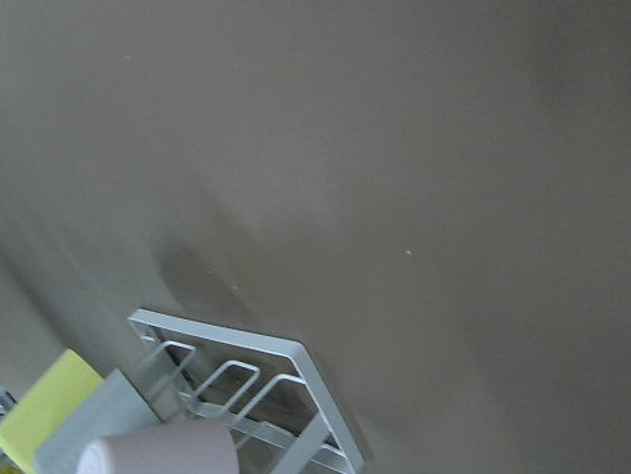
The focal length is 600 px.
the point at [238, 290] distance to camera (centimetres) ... 43.1
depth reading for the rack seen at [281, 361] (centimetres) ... 43.7
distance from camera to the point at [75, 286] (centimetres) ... 65.8
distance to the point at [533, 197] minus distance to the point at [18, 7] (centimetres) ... -14.3
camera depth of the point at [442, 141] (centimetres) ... 24.4
